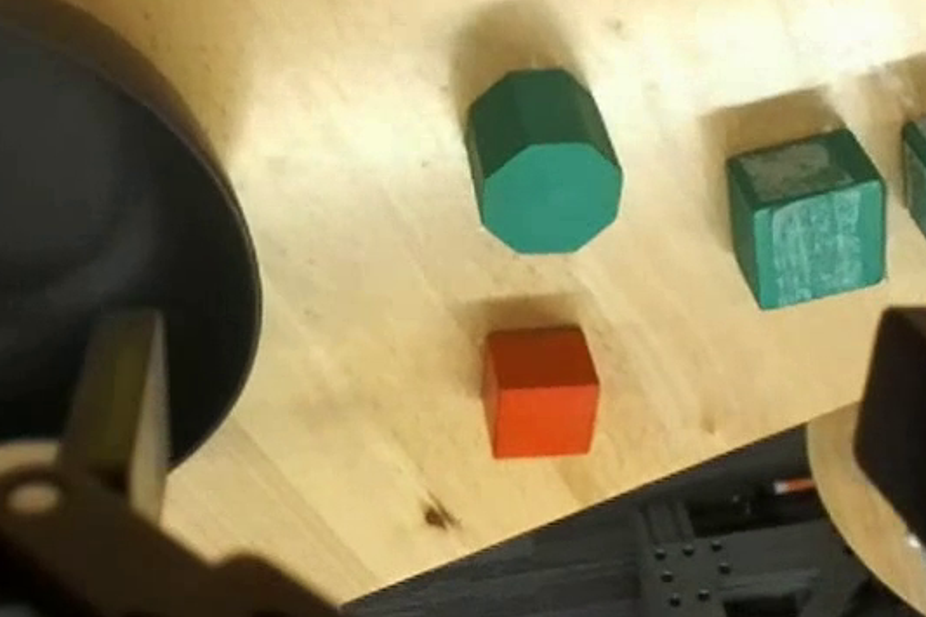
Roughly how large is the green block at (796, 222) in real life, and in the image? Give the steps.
Physical span ≈ 4.4 cm
Endpoints: (734, 238), (885, 200)
Apparent span = √((885 - 734)² + (238 - 200)²) = 156 px
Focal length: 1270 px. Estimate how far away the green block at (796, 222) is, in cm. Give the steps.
Distance from the camera = focal length × physical span / apparent span = 1270 × 4.4 / 156 = 35.8 cm
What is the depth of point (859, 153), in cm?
38.2
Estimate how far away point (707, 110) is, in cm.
37.7
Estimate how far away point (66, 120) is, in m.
0.359
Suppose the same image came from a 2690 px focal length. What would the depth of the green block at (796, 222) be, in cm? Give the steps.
Distance from the camera = focal length × physical span / apparent span = 2690 × 4.4 / 156 = 75.9 cm
